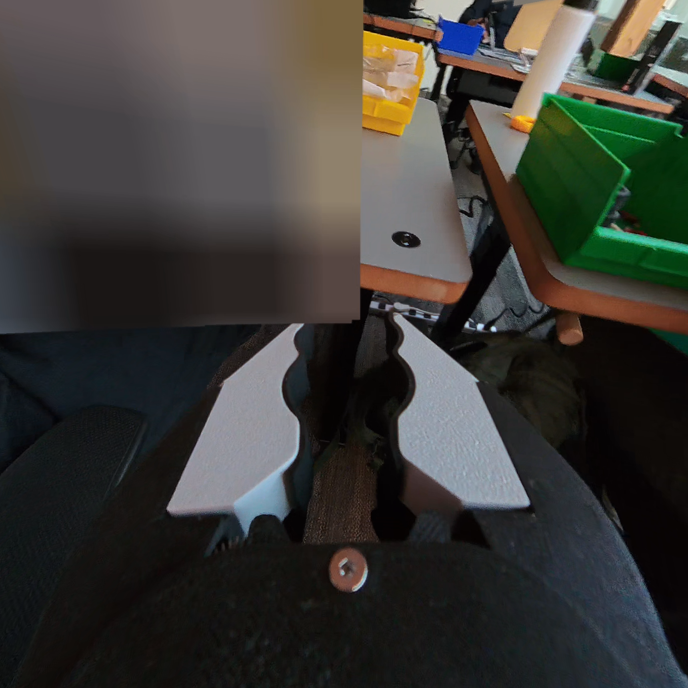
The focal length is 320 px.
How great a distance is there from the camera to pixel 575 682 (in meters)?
0.039

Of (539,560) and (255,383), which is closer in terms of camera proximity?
(539,560)

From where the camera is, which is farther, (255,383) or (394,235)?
(394,235)

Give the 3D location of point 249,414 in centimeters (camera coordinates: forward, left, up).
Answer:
(8.4, 2.4, -1.9)

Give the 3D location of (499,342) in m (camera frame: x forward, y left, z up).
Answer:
(0.460, -0.226, 0.001)

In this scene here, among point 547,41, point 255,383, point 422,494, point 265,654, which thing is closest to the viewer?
point 265,654

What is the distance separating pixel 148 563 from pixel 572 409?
52.8cm

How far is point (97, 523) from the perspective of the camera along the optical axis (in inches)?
2.45

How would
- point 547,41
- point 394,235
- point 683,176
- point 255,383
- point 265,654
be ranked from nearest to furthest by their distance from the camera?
point 265,654 → point 255,383 → point 394,235 → point 683,176 → point 547,41

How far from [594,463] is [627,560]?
0.654 m

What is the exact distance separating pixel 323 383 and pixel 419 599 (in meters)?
1.023

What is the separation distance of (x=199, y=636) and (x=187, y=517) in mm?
22

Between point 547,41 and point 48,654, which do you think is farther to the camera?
point 547,41

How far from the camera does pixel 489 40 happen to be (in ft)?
6.051

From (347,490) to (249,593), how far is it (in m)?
0.885

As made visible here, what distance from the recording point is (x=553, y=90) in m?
0.691

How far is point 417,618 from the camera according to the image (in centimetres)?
4.4

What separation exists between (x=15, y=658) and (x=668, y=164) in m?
0.859

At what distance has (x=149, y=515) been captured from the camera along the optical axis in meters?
0.062

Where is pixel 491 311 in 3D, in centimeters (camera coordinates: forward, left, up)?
(140.3, -65.2, 13.9)

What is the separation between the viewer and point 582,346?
574mm

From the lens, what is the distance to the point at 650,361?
1.648ft

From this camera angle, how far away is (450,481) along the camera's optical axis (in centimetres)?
6.6
